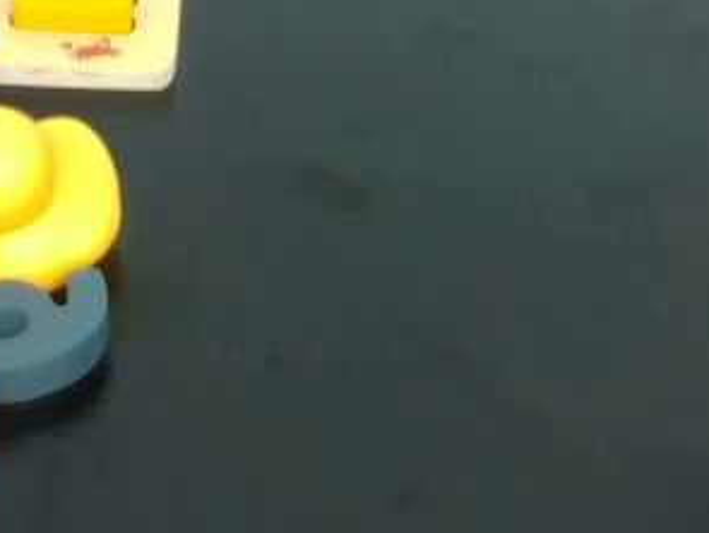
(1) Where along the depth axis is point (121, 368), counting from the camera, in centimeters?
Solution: 28.3
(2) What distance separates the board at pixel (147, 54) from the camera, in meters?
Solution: 0.352
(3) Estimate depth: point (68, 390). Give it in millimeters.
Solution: 277
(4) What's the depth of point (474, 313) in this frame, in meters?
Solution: 0.306
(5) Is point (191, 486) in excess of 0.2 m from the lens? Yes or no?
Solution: Yes.
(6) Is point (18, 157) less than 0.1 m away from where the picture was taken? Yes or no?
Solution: No.
